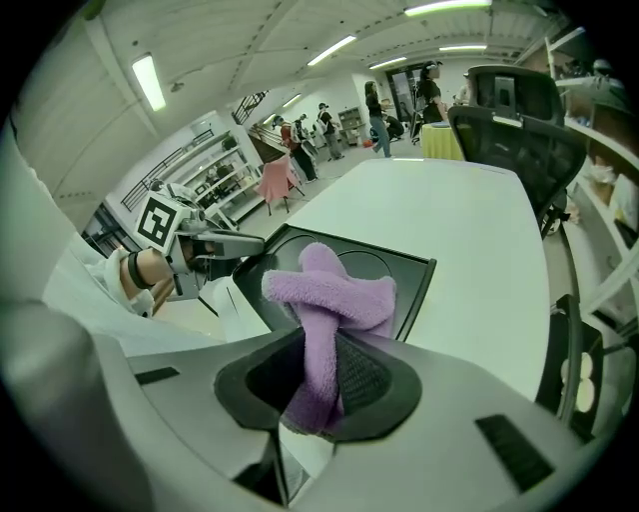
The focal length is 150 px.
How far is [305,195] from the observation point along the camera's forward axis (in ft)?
9.186

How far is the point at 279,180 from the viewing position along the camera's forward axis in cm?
223.6

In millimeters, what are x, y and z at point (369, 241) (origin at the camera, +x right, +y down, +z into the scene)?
(96, -24, 290)

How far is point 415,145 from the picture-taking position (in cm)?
292.1

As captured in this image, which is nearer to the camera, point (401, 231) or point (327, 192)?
point (401, 231)

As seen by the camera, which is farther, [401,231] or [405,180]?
[405,180]

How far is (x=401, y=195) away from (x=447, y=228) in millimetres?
162

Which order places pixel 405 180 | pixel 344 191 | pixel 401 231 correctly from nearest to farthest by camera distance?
pixel 401 231
pixel 405 180
pixel 344 191

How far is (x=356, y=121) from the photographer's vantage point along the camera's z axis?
12.161ft

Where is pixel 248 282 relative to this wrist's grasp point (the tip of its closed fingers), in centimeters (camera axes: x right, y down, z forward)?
(-10.8, -0.8, 11.2)

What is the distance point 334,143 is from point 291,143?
1.427 metres

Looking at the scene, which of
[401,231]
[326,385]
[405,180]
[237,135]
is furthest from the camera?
[237,135]

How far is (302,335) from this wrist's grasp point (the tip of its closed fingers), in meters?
0.017

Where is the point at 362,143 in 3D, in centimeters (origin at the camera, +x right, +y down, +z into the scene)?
(132.9, -351.9, 408.5)

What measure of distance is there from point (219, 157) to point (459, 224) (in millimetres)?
3685

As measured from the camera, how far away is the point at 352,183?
1.666 ft

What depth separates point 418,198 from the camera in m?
0.318

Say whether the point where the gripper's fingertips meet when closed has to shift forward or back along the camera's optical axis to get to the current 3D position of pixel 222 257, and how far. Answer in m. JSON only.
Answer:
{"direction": "forward", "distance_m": 0.086}

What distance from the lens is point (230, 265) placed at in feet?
0.804

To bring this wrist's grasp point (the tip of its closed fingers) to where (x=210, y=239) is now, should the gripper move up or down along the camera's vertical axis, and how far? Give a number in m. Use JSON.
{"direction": "up", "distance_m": 0.072}

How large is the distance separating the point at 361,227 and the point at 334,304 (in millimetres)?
263

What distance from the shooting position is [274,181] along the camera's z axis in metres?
2.206

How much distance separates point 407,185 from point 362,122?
5.214 meters

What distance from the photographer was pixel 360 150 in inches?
152.31

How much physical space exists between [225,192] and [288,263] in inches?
153.18

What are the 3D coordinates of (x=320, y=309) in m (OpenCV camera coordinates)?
(0.000, 0.038, 0.099)
